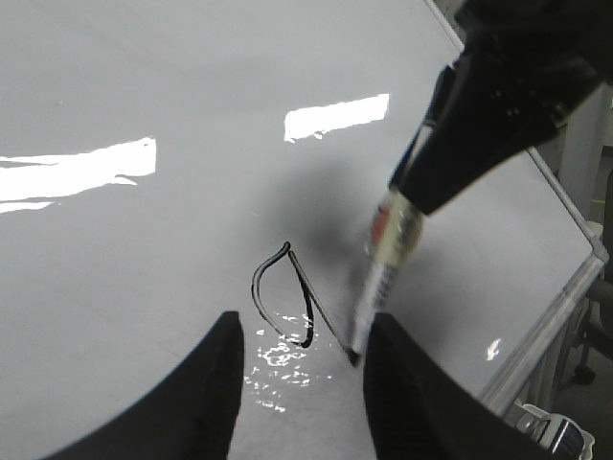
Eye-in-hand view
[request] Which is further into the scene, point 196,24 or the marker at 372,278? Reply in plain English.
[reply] Point 196,24 is farther.
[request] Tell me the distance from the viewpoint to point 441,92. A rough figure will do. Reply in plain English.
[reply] It's roughly 25cm from the lens.
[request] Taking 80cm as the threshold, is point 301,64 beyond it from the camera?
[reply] Nope
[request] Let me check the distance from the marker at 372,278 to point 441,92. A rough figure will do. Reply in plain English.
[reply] Somewhere around 11cm.
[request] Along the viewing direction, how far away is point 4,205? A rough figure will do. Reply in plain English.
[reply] Its depth is about 22cm.
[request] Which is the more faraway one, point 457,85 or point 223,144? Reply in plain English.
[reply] That's point 223,144.
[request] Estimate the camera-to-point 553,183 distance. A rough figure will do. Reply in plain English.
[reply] Close to 56cm.
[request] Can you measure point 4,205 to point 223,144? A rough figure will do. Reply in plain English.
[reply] That's roughly 13cm.
